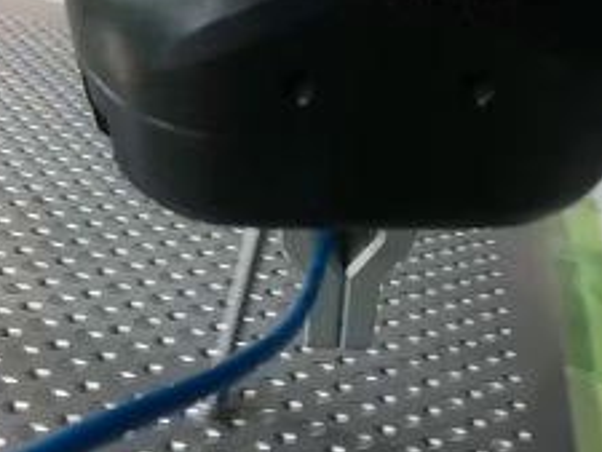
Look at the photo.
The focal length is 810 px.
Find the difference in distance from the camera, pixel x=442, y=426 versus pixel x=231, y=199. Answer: approximately 25.2 centimeters
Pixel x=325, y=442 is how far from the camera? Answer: approximately 31.4 centimeters
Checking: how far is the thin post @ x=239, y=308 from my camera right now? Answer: approximately 29.3 centimeters
